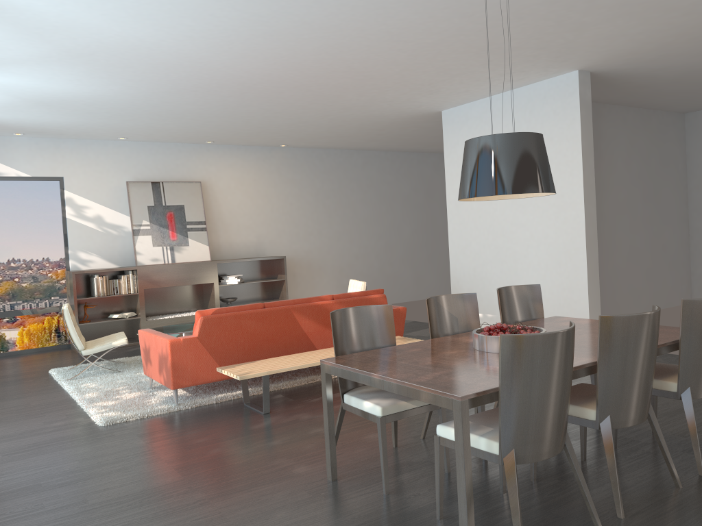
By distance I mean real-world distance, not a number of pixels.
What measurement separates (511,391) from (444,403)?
0.30 metres

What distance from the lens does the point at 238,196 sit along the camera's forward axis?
1068 centimetres

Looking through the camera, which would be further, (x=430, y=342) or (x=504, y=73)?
(x=504, y=73)

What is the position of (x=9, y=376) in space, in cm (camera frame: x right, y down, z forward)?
(-405, 141, 723)

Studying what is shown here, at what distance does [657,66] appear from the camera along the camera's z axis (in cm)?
684

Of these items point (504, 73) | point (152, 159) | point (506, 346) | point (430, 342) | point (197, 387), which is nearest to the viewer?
point (506, 346)

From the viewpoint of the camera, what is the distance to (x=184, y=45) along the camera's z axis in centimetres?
523

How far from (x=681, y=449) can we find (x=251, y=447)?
2.76m

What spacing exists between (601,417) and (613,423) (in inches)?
2.8

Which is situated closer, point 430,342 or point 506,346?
point 506,346

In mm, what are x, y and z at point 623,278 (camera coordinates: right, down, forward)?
(4063, 309, 9064)

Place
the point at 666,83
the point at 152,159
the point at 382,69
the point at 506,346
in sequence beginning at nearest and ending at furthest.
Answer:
the point at 506,346, the point at 382,69, the point at 666,83, the point at 152,159

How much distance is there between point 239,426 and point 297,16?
3209mm

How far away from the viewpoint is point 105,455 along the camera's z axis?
167 inches

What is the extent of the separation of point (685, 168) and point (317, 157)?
6.37 m

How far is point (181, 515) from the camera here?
3.21 meters

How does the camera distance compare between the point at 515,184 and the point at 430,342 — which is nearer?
the point at 515,184

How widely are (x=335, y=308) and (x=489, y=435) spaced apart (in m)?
3.40

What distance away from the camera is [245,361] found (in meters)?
5.61

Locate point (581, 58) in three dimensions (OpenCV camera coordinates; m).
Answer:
(2.41, -2.08, 6.35)

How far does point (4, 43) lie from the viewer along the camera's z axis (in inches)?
194

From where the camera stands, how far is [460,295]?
14.4ft

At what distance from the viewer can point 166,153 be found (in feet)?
32.7
